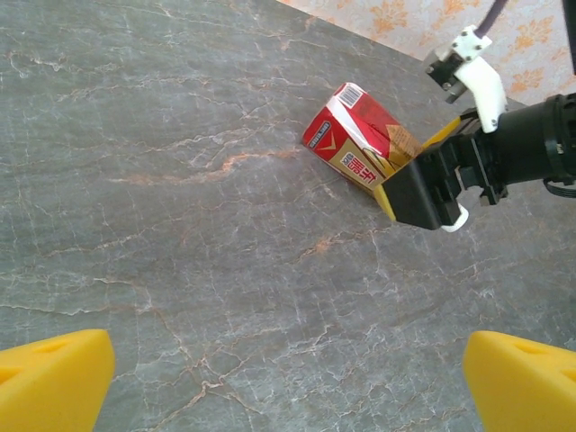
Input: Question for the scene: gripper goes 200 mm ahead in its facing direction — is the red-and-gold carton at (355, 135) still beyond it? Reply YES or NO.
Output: YES
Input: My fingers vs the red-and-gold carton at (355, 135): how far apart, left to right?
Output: right: 61 mm
